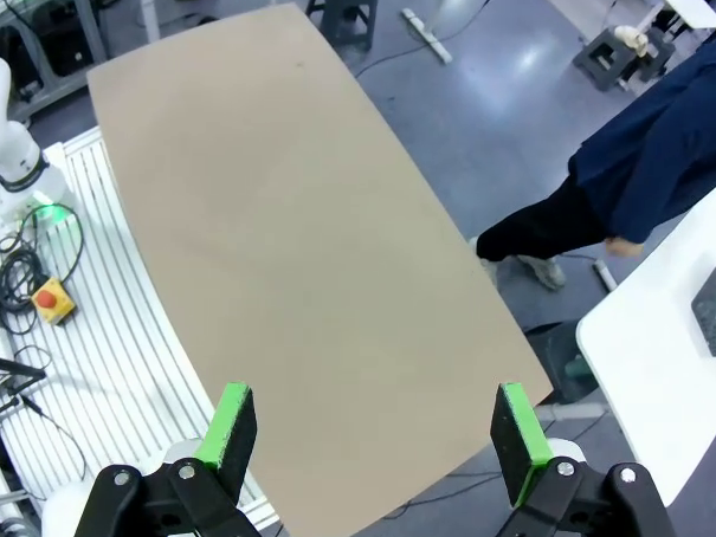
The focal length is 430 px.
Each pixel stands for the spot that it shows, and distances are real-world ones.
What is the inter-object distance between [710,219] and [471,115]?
1391 millimetres

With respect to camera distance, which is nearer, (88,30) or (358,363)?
(358,363)

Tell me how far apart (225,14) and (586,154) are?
2187 mm

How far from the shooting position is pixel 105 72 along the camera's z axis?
85.9 cm

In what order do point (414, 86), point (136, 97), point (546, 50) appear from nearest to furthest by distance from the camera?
point (136, 97), point (414, 86), point (546, 50)

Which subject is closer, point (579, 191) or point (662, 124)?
point (662, 124)

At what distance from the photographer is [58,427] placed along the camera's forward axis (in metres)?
0.722

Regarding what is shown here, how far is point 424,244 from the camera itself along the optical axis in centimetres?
86.9

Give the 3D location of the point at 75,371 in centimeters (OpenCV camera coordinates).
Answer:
(-61.4, 22.0, 77.0)

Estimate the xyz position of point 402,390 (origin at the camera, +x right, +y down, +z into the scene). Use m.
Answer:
(0.082, 0.224, 0.763)

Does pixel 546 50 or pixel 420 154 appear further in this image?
pixel 546 50

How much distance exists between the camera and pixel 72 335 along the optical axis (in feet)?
2.602

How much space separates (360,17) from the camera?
6.807ft

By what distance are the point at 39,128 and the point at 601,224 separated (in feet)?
8.328

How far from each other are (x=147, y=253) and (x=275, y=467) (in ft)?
1.503

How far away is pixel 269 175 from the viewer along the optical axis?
33.43 inches

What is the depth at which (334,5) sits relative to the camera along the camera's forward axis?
1826 mm

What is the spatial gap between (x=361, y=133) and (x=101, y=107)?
618 mm

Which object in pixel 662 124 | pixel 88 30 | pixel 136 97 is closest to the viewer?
pixel 662 124

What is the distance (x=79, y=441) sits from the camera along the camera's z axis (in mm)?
725

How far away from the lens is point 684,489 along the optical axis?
5.687 feet

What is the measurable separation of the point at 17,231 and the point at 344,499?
939 mm

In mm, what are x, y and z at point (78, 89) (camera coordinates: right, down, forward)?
(-1514, -983, 1836)
